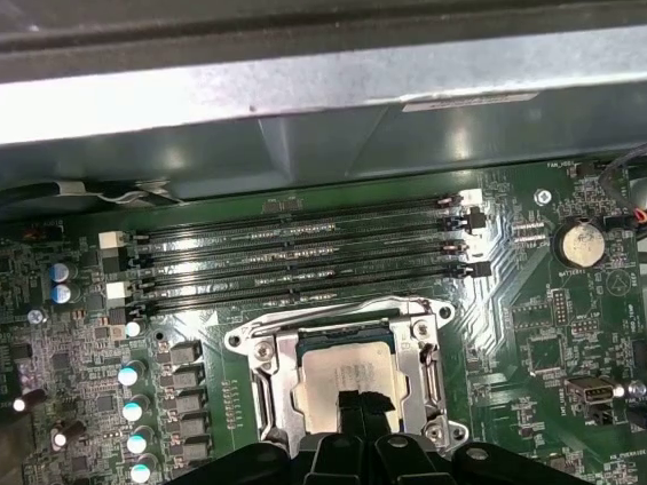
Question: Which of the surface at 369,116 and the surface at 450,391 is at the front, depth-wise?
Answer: the surface at 369,116

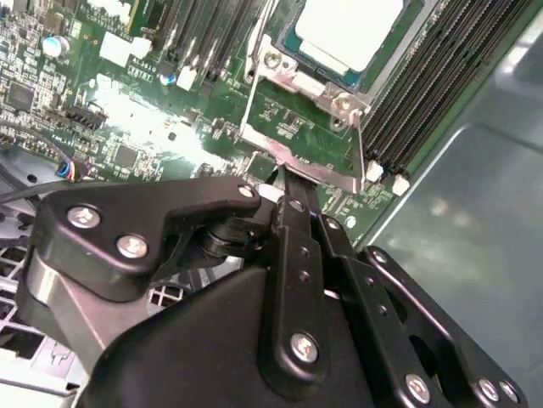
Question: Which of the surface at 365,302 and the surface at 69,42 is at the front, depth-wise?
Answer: the surface at 365,302

